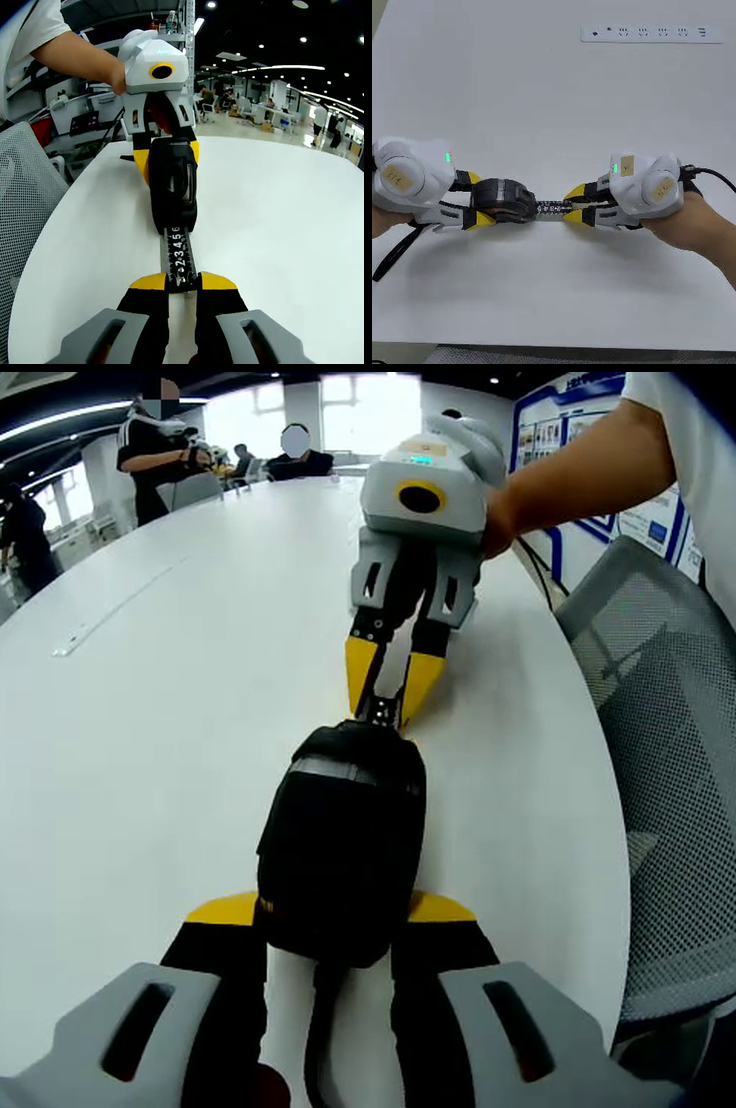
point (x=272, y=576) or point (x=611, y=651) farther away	point (x=272, y=576)
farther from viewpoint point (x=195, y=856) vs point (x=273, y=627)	point (x=273, y=627)
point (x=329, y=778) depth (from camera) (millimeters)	84
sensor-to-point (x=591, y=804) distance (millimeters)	181
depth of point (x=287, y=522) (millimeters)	564
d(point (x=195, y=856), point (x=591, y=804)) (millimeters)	250
